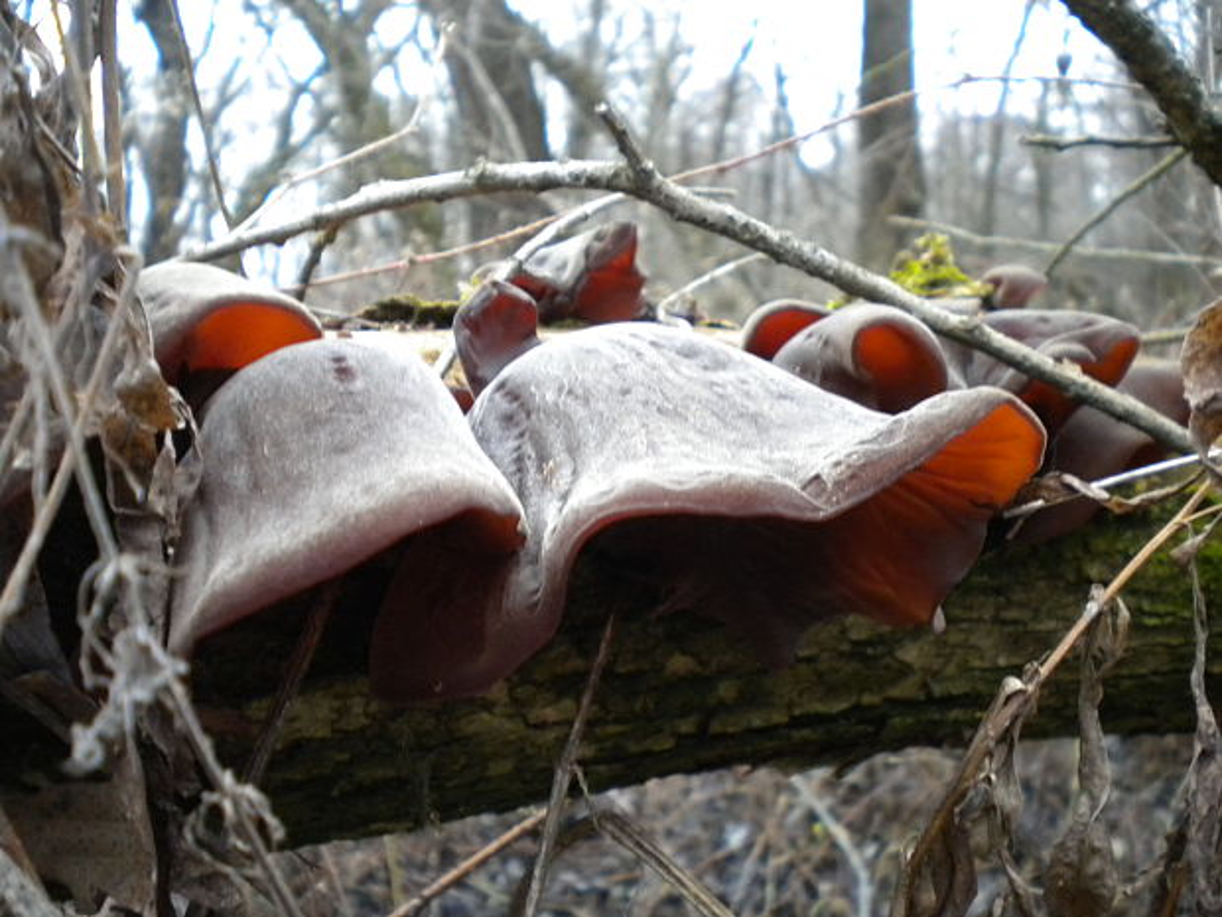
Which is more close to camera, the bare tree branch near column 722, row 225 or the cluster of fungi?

the cluster of fungi

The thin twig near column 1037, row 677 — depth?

about 231 millimeters

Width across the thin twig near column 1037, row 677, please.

about 2 millimeters

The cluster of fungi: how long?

about 123 millimeters

